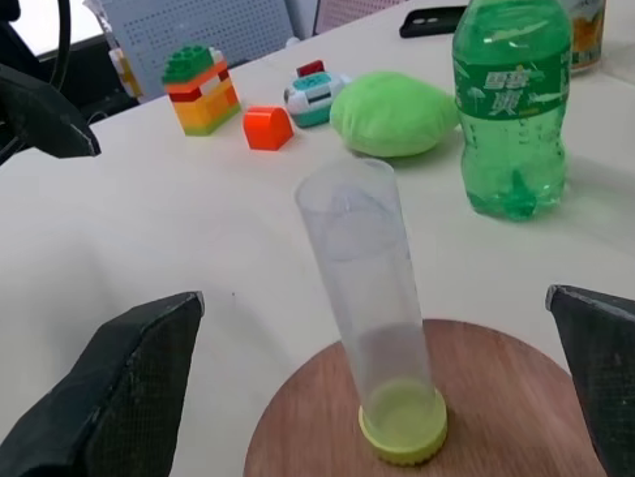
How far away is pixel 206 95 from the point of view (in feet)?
1.924

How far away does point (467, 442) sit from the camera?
0.640 ft

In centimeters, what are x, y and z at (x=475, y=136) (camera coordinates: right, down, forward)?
(9.5, -6.2, 31.2)

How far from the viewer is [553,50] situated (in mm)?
273

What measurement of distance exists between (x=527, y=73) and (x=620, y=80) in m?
0.237

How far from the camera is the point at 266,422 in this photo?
8.78 inches

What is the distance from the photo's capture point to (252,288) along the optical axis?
0.335 meters

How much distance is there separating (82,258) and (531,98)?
1.183 feet

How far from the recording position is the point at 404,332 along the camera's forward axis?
6.79 inches

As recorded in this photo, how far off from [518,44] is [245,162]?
296 millimetres

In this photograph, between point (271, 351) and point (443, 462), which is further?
point (271, 351)

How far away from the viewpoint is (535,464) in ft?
0.599

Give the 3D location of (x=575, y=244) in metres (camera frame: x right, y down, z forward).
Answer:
(0.149, 0.003, 0.295)

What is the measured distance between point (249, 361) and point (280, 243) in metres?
0.117

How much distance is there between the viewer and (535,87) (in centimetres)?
28.0

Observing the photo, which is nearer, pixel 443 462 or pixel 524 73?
pixel 443 462

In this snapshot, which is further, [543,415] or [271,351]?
[271,351]

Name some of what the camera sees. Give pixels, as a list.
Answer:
- tube [370,313]
